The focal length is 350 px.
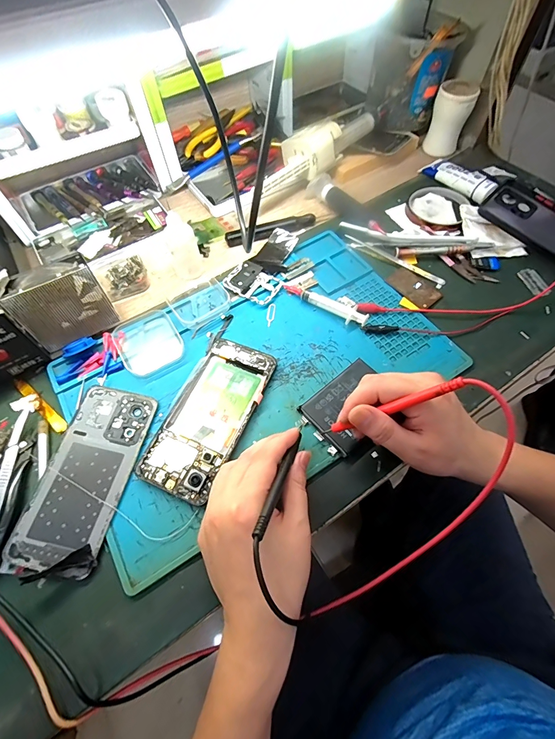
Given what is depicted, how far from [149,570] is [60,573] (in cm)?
6.7

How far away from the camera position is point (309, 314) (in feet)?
1.302

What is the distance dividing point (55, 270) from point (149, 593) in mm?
294

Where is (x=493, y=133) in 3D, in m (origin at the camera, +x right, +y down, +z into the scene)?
(0.322, -0.352, 0.514)

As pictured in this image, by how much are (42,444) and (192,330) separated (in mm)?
181

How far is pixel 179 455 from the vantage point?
12.34 inches

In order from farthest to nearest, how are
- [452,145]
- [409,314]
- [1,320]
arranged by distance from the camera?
[452,145] > [409,314] > [1,320]

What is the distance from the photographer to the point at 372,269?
0.424 metres

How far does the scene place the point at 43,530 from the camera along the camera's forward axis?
285 mm

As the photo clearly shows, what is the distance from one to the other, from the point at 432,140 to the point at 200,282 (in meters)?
0.437

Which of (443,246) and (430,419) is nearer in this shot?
(430,419)

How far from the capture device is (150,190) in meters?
0.494

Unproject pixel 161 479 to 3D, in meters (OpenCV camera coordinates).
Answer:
(-0.102, 0.097, 0.302)

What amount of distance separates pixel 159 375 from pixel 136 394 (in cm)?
2.9

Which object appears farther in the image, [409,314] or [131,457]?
[409,314]

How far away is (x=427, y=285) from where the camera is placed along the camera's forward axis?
1.342 ft

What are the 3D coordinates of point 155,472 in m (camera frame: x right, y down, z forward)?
(-0.108, 0.091, 0.306)

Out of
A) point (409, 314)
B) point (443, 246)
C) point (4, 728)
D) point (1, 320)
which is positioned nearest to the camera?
point (4, 728)

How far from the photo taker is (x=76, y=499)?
11.69 inches

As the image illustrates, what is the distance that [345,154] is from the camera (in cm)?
52.3

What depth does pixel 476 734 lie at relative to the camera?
285 millimetres

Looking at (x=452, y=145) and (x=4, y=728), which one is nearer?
(x=4, y=728)

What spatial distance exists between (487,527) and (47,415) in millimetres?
601
